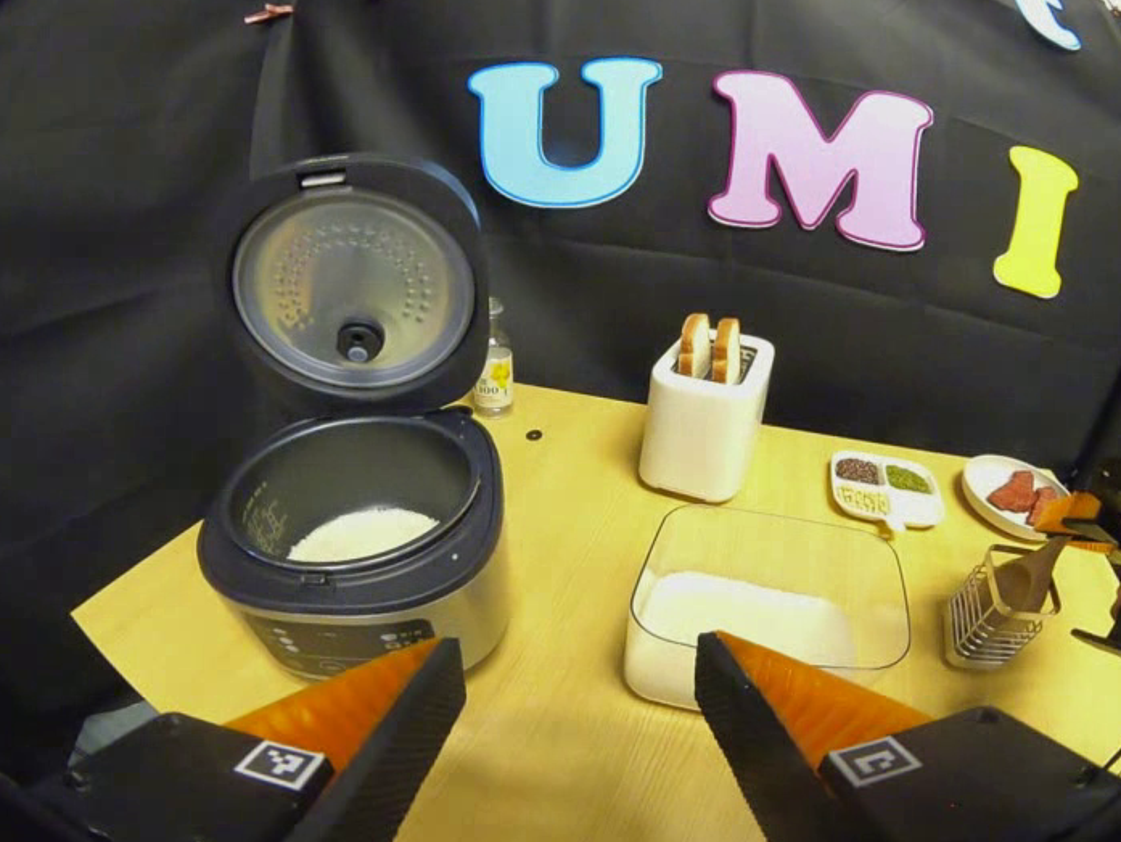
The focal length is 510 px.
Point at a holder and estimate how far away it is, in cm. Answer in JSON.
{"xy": [702, 425], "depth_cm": 54.0}
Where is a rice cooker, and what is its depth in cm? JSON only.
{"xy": [353, 530], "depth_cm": 43.4}
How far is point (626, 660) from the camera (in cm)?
33.8
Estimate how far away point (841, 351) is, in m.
0.753
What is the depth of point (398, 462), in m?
0.452
